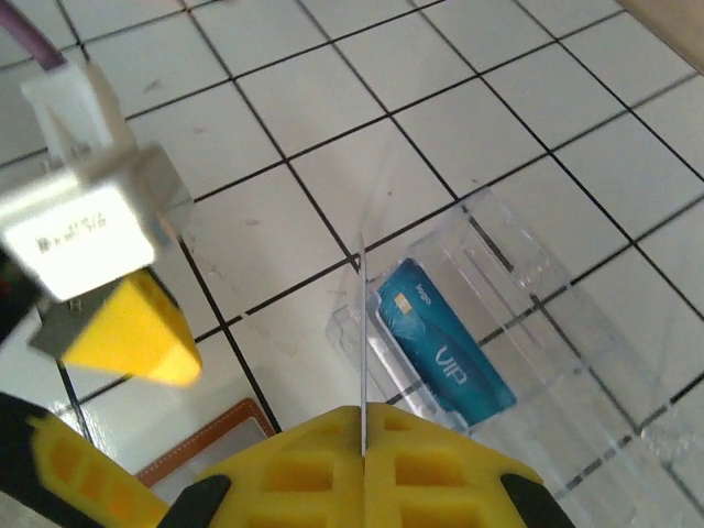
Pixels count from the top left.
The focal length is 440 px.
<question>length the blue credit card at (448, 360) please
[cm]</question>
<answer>9.1 centimetres</answer>
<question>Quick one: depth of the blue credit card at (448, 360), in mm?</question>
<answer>233 millimetres</answer>
